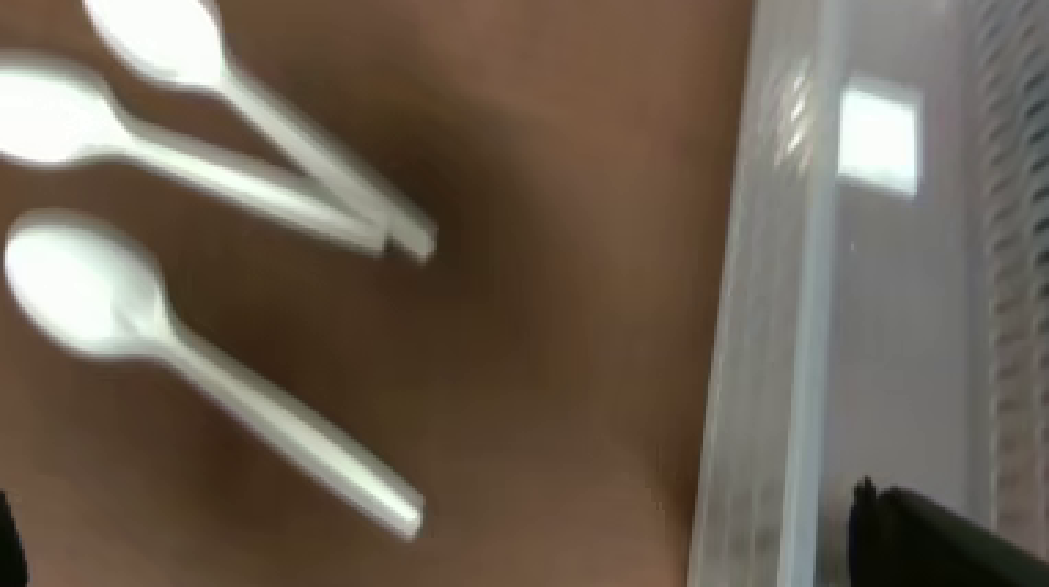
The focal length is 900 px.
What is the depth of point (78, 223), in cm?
31.2
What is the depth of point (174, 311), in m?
0.305
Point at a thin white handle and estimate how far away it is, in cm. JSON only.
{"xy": [281, 421], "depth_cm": 29.5}
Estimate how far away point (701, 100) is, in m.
0.376
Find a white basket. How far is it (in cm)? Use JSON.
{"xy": [976, 357], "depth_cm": 34.5}
